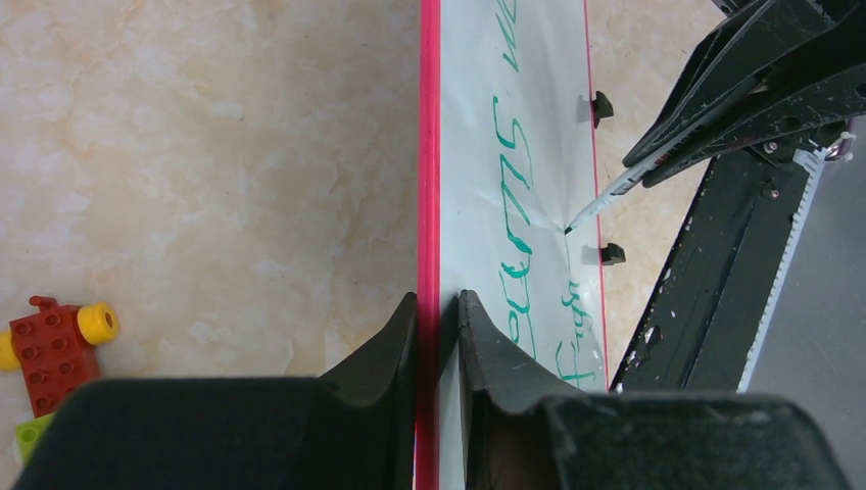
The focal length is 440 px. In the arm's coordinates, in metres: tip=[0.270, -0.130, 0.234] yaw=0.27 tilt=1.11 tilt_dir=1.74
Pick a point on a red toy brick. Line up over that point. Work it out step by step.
Red toy brick: at (55, 352)
Where the gripper would land: (440, 302)
Offset right in the image ≈ -0.210 m
Offset up in the image ≈ -0.021 m
Image right, in the arm's axes = (cos(yaw), sin(yaw)) = (cos(0.27), sin(0.27)) = (0.964, 0.267)
Image up, in the arm's axes = (-sin(yaw), cos(yaw)) = (-0.267, 0.964)
Move = offset right × image right + offset up × image up = -0.210 × (0.964, 0.267) + (-0.021) × (-0.267, 0.964) = (-0.197, -0.076) m
New position = tip + move = (0.270, -0.130) + (-0.197, -0.076) = (0.073, -0.206) m
Length of the move = √((-0.197)² + (-0.076)²) = 0.211 m
Lined up before moving (within 0.02 m)? 0.211 ≥ 0.02, so no
